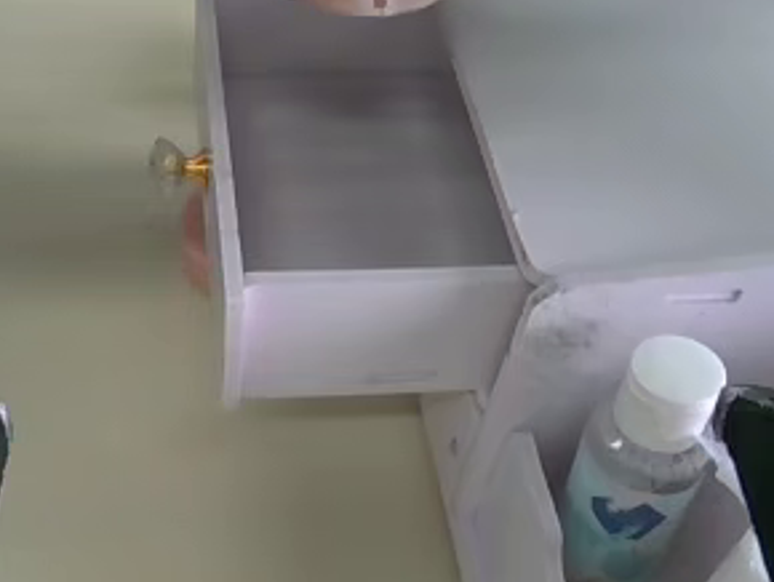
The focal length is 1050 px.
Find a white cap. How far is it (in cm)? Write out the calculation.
Pixel: (668, 399)
Opposite edges: (647, 446), (690, 339)
Apparent size = sqrt((690 - 647)^2 + (446 - 339)^2) = 115 px
True size ≈ 2.8 cm
Distance = focal length * true size / apparent size = 1050 * 2.8 / 115 = 25.6 cm
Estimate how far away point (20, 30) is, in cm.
50.0
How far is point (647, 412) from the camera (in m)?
0.25
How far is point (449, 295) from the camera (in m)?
0.27
